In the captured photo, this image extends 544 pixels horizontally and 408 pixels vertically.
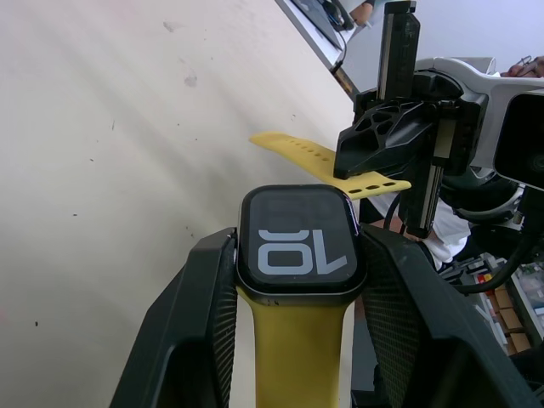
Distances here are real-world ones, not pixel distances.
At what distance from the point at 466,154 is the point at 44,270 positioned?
0.622ft

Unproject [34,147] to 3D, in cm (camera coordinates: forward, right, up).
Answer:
(13.9, -9.8, 2.3)

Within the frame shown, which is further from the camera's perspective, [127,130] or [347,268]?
[127,130]

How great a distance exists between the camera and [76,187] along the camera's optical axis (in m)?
0.14

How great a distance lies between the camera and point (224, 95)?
0.28m

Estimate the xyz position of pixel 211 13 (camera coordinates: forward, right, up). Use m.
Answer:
(0.339, -0.057, 0.195)

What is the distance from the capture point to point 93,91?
176 millimetres

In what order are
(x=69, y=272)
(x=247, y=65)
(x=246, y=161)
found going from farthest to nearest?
(x=247, y=65)
(x=246, y=161)
(x=69, y=272)

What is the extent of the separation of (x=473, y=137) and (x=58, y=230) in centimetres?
18.9

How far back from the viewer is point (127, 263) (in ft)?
0.47

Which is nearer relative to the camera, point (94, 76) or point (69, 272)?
point (69, 272)

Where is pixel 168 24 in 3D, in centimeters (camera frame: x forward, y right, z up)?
(26.6, -7.9, 14.4)

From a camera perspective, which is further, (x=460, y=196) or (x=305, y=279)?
(x=460, y=196)

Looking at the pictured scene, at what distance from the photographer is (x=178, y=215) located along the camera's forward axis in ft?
0.58

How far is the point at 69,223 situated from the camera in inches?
5.27

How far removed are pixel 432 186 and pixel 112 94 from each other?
183 mm

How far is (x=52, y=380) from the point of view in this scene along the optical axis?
0.11 meters

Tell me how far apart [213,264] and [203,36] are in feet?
0.93

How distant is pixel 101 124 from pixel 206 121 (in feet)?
0.27

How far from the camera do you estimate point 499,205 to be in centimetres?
29.7

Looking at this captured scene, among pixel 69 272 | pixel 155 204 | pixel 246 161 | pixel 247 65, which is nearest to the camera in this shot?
pixel 69 272

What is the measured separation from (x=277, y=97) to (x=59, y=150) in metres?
0.25

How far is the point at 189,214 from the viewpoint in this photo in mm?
184
